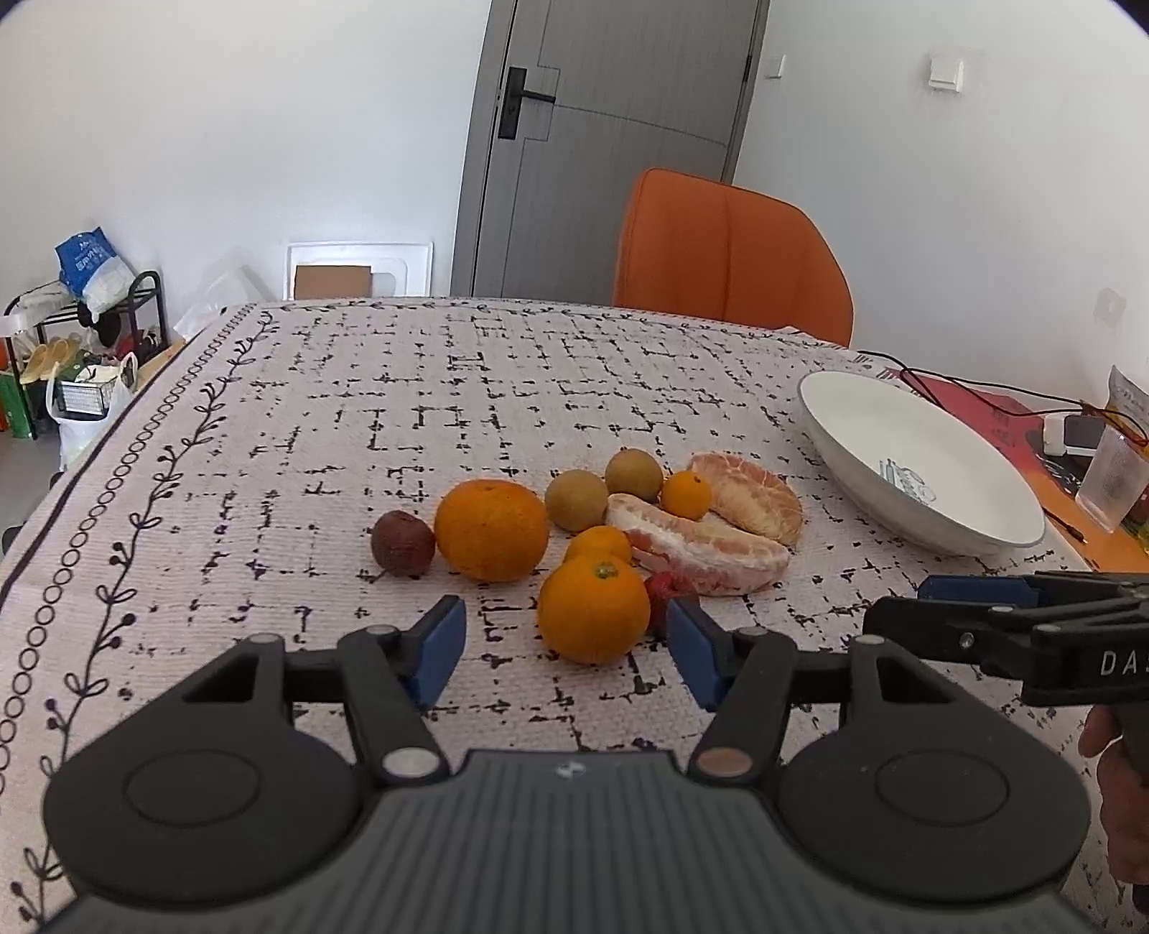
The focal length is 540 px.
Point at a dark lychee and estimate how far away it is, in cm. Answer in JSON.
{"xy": [403, 544], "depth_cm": 18.7}
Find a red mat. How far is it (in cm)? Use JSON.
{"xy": [991, 410], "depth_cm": 58.4}
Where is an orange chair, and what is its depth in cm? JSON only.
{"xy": [733, 252], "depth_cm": 80.3}
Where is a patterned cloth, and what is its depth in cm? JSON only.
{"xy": [360, 432], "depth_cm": 26.4}
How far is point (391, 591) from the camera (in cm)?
18.9
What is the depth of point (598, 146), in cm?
142.6
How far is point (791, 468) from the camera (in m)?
0.313
